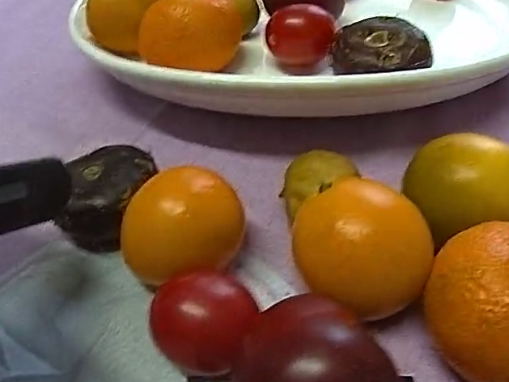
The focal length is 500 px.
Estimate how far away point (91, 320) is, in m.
0.146
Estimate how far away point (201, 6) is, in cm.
18.4
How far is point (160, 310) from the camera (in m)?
0.124
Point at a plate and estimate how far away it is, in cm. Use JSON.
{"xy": [500, 14], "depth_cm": 24.0}
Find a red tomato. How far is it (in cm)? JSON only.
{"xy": [203, 313], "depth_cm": 12.0}
